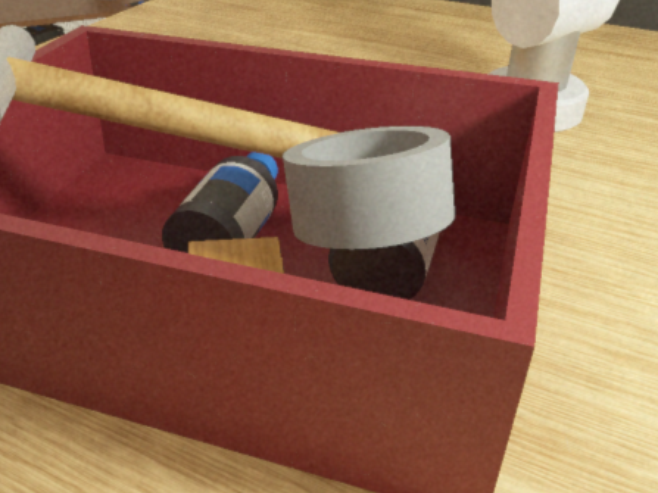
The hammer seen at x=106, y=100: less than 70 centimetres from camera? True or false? True.
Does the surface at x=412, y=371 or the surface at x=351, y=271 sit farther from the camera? The surface at x=351, y=271.
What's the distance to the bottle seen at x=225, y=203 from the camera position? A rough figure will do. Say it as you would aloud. Fifty centimetres.
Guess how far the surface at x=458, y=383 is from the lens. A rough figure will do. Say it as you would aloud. Thirty-two centimetres.
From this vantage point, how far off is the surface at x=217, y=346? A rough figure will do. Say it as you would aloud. Thirty-five centimetres.
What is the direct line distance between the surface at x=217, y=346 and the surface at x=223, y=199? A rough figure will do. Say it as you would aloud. Seventeen centimetres.
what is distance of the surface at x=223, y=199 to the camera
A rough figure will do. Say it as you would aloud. Fifty centimetres.
